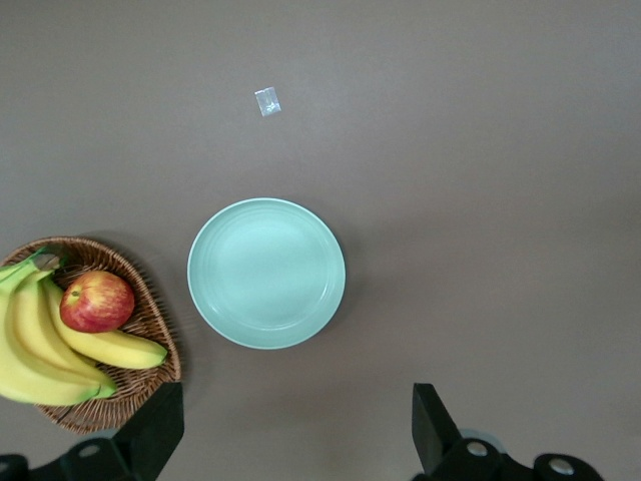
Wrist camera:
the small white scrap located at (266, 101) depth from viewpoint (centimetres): 47
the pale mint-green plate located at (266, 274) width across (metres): 0.20
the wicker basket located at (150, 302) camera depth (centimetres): 48
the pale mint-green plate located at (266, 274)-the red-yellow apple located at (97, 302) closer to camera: red-yellow apple
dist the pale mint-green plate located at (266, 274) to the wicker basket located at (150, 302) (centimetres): 15
